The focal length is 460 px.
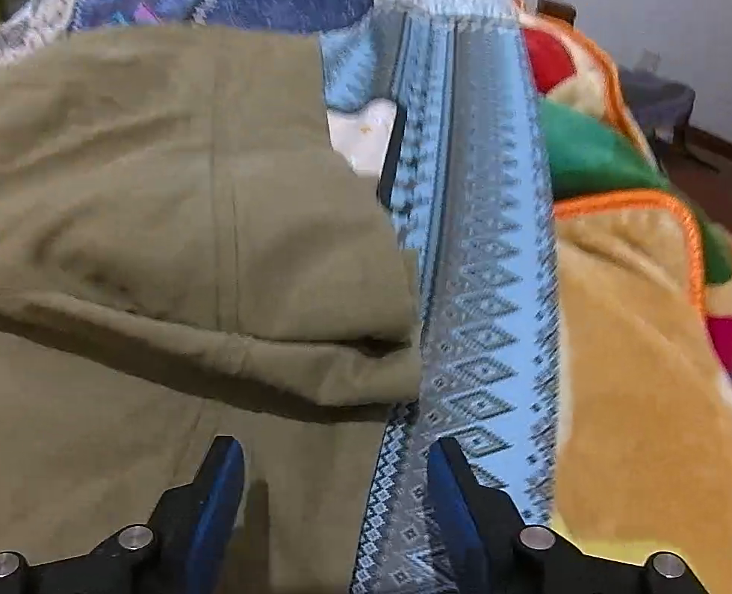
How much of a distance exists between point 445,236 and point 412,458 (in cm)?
10.7

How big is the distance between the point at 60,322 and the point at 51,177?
3.23 inches

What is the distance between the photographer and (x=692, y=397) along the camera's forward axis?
16.9 cm

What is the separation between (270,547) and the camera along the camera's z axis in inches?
4.80

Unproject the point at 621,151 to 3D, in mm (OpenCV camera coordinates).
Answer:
(158, -92, 245)

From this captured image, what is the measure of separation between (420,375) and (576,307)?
0.09 metres

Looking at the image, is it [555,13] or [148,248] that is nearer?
[148,248]

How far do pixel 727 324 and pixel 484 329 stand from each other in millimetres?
161

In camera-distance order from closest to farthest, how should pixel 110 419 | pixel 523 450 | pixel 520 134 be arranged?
pixel 110 419 < pixel 523 450 < pixel 520 134

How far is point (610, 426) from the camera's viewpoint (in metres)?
0.16

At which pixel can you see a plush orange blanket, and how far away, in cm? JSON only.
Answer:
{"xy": [645, 307], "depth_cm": 20.0}

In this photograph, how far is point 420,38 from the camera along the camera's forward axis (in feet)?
1.01

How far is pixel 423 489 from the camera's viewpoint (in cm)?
14.3

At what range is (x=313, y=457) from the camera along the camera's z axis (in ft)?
0.47

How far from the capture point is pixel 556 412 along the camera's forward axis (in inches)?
6.41

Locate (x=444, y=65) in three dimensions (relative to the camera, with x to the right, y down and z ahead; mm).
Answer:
(57, -163, 292)

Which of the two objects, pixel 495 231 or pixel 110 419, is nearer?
pixel 110 419

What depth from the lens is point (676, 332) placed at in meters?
0.19
